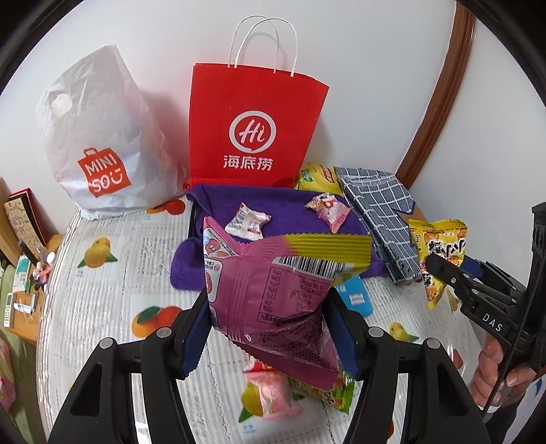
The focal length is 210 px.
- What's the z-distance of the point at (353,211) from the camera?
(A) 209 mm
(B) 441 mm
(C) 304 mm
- B
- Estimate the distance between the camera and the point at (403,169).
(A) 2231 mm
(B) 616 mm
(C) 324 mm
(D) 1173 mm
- B
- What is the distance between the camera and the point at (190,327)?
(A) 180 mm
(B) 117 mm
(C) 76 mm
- C
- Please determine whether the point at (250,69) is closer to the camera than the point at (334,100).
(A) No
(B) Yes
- B
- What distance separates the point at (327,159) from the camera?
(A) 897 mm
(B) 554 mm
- B
